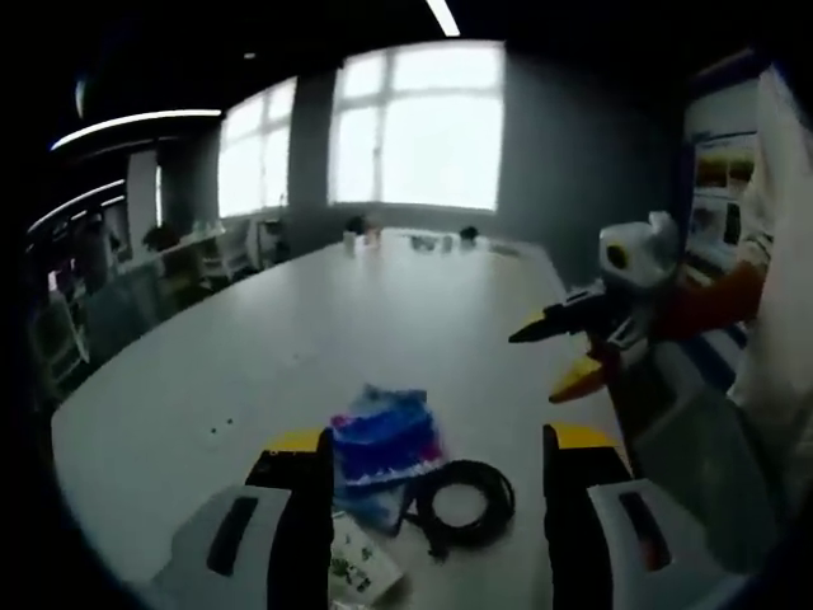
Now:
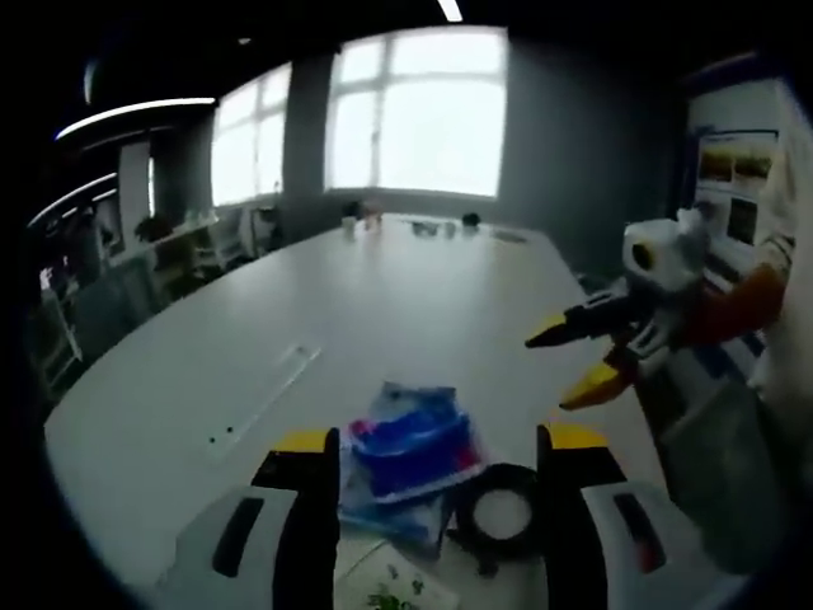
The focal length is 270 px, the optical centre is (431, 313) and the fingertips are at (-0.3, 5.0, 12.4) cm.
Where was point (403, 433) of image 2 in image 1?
[376, 428]
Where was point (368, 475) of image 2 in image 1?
[341, 460]
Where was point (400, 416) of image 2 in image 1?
[376, 413]
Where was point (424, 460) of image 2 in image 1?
[391, 451]
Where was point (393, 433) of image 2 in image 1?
[367, 427]
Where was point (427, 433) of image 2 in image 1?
[396, 429]
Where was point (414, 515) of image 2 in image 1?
[378, 498]
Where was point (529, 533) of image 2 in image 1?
[483, 523]
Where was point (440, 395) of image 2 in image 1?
[412, 397]
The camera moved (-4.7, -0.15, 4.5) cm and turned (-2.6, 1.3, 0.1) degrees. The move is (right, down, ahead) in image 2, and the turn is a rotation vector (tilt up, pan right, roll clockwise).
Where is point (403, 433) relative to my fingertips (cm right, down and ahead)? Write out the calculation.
Same point in image 1: (376, 428)
Lens distortion: too large to triangulate
Depth by eye ≈ 27.1 cm
Right of the camera ≈ -3.1 cm
Down from the camera ≈ 13.0 cm
Offset = (right, down, depth) - fingertips = (-3.1, 13.0, 27.1) - (-0.3, 5.0, 12.4) = (-2.8, 8.0, 14.7) cm
Would closing now pinch that exact spot? no
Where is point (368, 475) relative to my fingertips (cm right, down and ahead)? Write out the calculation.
Same point in image 1: (341, 460)
Lens distortion: too large to triangulate
Depth by eye ≈ 22.7 cm
Right of the camera ≈ -6.3 cm
Down from the camera ≈ 15.9 cm
Offset = (right, down, depth) - fingertips = (-6.3, 15.9, 22.7) - (-0.3, 5.0, 12.4) = (-6.0, 10.9, 10.3) cm
Would closing now pinch that exact spot? no
